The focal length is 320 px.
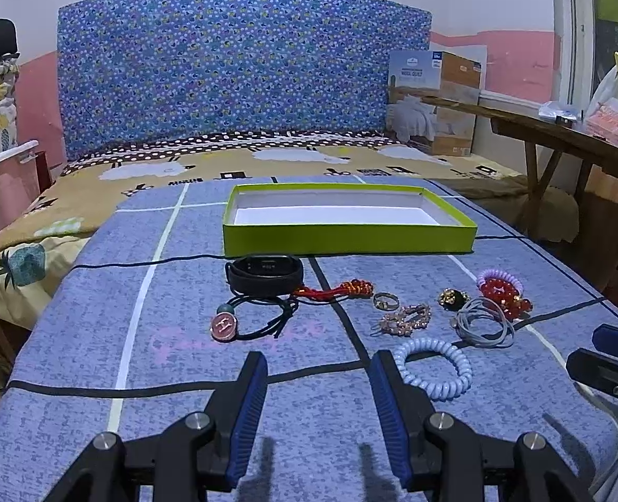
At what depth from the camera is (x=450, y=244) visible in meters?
0.335

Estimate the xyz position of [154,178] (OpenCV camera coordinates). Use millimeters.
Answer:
(-450, -218, 844)

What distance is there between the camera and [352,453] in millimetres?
134

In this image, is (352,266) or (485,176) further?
(485,176)

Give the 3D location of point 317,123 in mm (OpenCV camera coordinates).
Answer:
(39, -659, 1574)

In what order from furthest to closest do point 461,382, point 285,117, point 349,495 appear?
point 285,117, point 461,382, point 349,495

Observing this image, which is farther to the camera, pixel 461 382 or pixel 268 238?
pixel 268 238

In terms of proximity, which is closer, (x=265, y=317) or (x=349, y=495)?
(x=349, y=495)

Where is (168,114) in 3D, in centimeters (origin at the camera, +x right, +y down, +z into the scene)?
(-65.6, -64.8, 130.7)

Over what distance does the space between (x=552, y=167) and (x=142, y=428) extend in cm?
114.3

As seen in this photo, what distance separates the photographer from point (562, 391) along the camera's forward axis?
0.157 m

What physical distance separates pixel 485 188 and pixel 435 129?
586mm

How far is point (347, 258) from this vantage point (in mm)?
316

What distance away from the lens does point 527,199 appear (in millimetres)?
846

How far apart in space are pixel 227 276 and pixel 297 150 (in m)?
1.081

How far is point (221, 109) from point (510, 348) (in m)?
1.515

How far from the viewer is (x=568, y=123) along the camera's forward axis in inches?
26.19

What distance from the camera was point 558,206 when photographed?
92.1 cm

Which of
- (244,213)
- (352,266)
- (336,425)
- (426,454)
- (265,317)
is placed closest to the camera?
(426,454)

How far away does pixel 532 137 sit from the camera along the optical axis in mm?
638

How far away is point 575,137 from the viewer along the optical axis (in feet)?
1.278

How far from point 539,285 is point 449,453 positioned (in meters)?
0.315

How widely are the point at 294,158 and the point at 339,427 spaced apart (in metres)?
1.043
